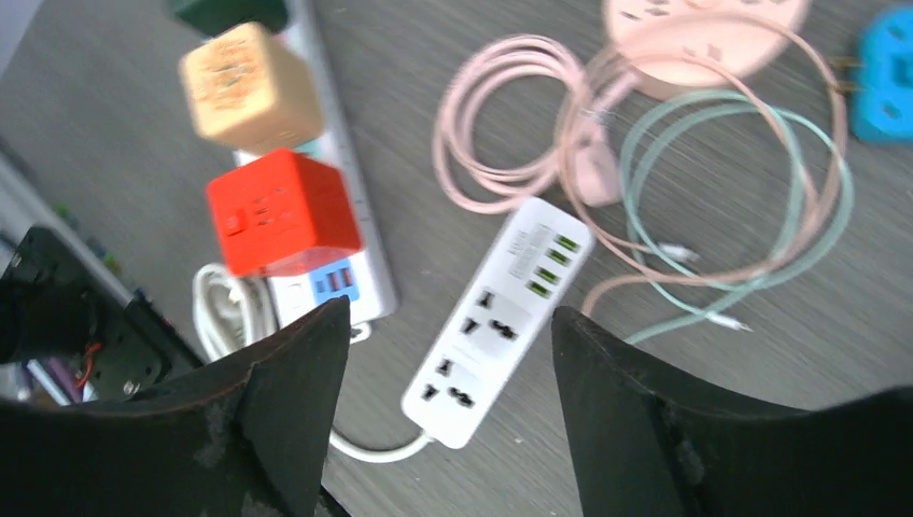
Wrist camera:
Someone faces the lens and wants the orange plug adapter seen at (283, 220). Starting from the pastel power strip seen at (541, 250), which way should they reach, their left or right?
right

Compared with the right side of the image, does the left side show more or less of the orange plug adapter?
more

